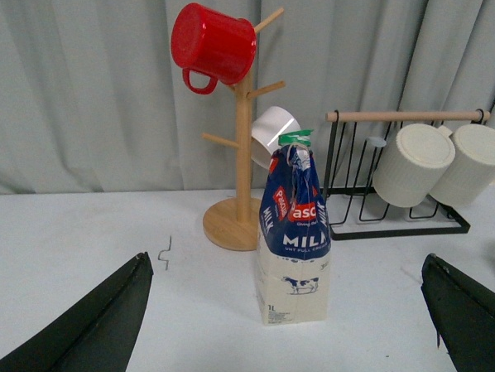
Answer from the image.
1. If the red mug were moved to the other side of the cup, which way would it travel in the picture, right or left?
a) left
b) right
b
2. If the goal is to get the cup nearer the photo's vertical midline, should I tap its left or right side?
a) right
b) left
a
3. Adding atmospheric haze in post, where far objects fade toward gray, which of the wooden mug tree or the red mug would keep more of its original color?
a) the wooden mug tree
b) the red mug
b
